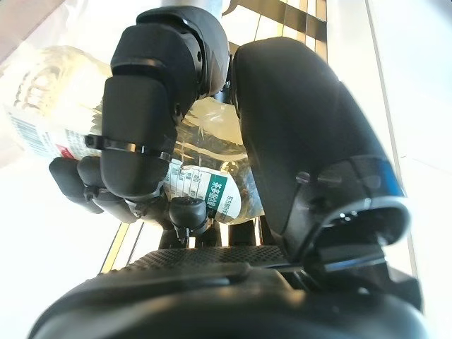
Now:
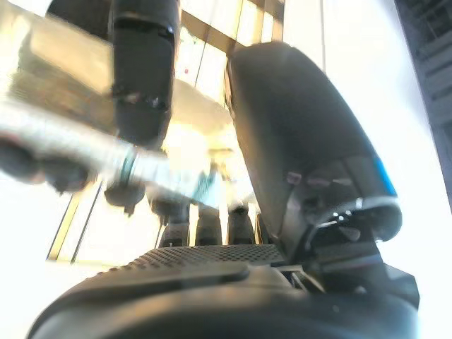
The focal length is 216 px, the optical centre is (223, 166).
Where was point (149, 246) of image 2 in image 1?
hidden
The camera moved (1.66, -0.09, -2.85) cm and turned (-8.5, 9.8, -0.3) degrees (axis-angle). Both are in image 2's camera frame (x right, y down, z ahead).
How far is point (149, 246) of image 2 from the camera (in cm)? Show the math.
Match in image 1: hidden, so can't triangulate
Depth by eye ≈ 82.4 cm
